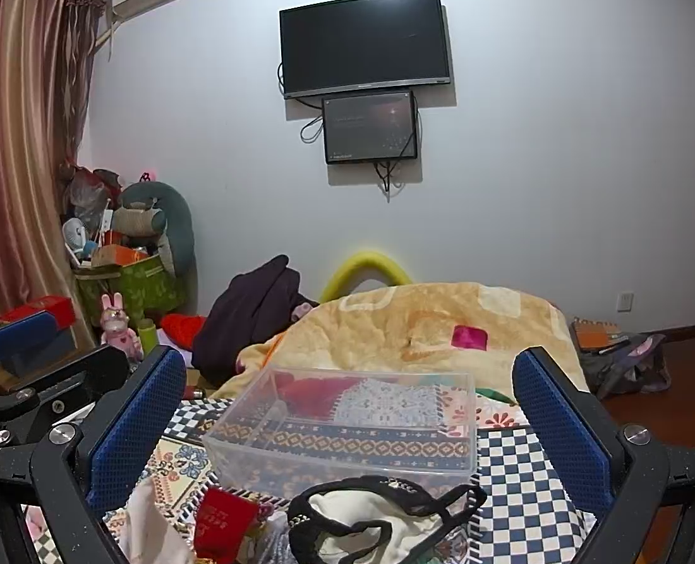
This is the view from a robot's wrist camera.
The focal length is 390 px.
Please give distance of the spot at pixel [414, 192] from the spot at pixel [27, 126]. Report lengths in m. No need to be exact. Leave out the unit. 1.9
Which is closer to where the photo was taken from, the spot at pixel [521, 306] or the spot at pixel [27, 126]? spot at pixel [521, 306]
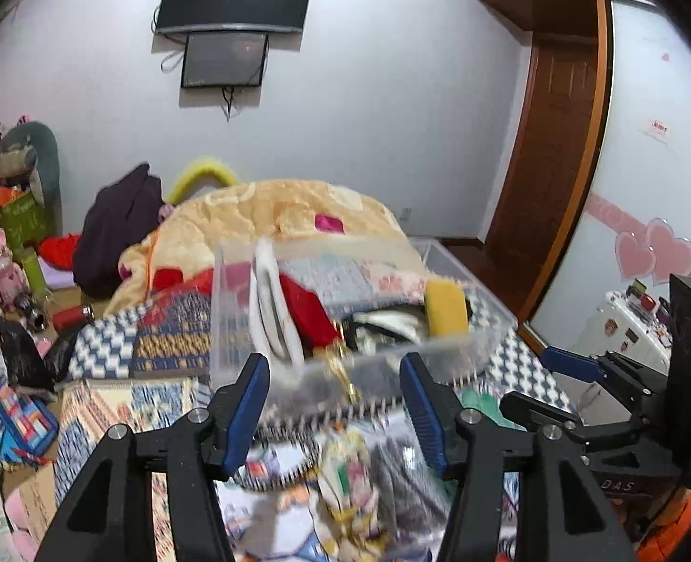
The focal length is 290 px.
Please give distance of the spot at pixel [482, 194] from the spot at pixel [573, 185]. Report lengths in m. No need to be exact. Leave out the unit. 0.8
Which is closer to where the photo was taken from, the spot at pixel [432, 368] or the spot at pixel [481, 324]? spot at pixel [432, 368]
